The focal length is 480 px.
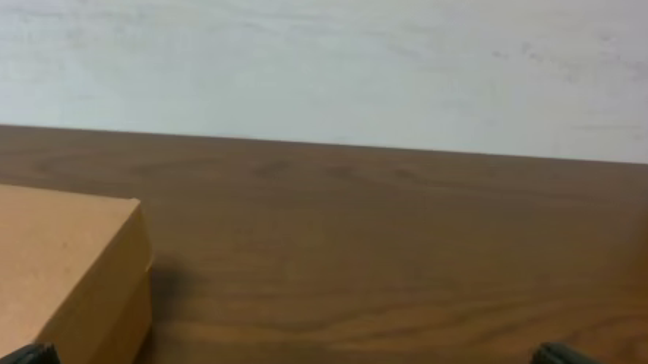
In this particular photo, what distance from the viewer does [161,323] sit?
0.316 metres

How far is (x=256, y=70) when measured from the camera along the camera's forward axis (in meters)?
0.580

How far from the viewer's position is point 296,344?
1.036ft

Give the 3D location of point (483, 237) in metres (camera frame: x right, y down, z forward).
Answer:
(0.153, 0.054, 0.468)

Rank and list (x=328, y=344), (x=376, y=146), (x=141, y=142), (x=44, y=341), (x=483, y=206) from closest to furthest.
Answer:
(x=44, y=341)
(x=328, y=344)
(x=483, y=206)
(x=141, y=142)
(x=376, y=146)

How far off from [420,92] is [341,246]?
0.272 metres

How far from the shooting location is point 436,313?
0.361m

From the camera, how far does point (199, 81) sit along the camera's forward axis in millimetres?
580

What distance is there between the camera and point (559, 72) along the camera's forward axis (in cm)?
61.3

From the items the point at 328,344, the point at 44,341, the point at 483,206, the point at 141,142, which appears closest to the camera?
the point at 44,341

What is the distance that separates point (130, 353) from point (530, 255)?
1.160ft

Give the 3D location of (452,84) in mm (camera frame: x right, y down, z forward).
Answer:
(158, -121, 610)

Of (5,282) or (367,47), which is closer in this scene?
(5,282)

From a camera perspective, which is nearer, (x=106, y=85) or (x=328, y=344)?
(x=328, y=344)

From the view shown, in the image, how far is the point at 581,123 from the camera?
648mm

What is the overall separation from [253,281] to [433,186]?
10.58 inches

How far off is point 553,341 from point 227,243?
10.39 inches

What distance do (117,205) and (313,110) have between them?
37.6 centimetres

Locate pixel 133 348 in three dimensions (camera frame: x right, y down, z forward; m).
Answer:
(-0.118, 0.103, 0.281)

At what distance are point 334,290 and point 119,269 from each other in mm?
176

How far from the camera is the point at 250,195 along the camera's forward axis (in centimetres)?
48.8

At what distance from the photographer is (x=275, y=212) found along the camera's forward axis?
0.461m

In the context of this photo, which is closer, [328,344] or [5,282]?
[5,282]
